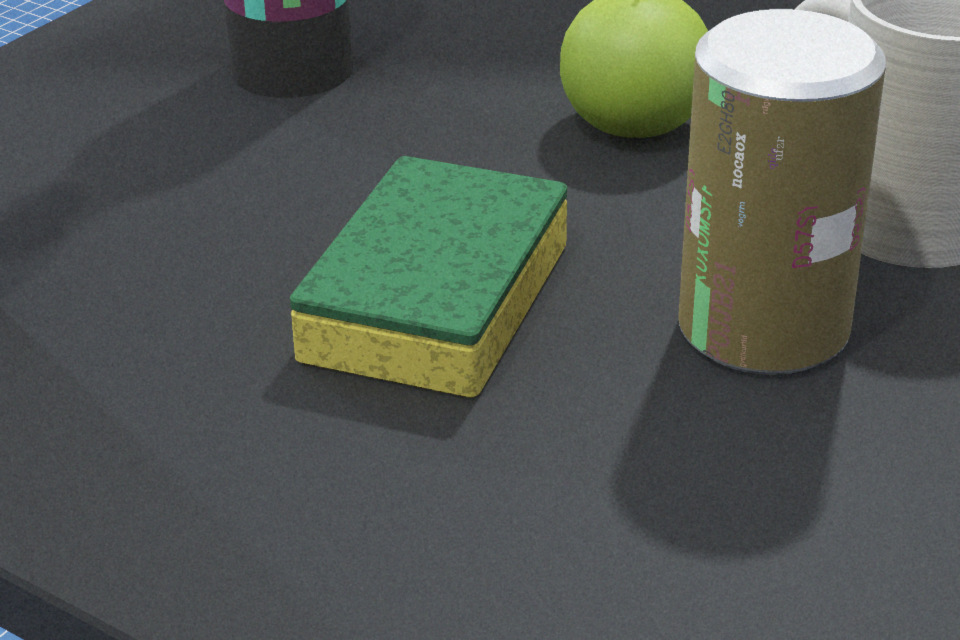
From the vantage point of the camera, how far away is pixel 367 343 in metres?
0.66

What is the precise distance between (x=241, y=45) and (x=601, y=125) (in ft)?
0.59

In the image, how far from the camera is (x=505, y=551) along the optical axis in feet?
1.94

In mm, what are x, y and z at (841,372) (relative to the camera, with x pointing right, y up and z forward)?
(136, -20, 672)

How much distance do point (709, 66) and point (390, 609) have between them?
215 millimetres

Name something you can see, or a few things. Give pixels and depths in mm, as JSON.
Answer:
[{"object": "can", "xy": [778, 188], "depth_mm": 621}, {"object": "sponge", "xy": [431, 276], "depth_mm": 673}]

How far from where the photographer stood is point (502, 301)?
26.25 inches

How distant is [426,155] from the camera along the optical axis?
0.81 m

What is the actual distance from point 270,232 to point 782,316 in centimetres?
22.9

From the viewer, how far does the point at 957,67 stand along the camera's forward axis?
2.226 feet

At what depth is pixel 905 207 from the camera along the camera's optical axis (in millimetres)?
717

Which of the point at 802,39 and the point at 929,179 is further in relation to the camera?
the point at 929,179

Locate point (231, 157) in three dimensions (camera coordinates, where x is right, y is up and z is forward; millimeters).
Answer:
(-113, 74, 811)

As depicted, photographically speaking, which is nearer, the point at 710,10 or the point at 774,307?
the point at 774,307

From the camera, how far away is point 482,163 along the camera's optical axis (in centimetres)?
80.4

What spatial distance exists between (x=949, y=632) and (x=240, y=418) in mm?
259

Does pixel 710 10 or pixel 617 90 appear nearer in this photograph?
pixel 617 90

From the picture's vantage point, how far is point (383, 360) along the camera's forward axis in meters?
0.66
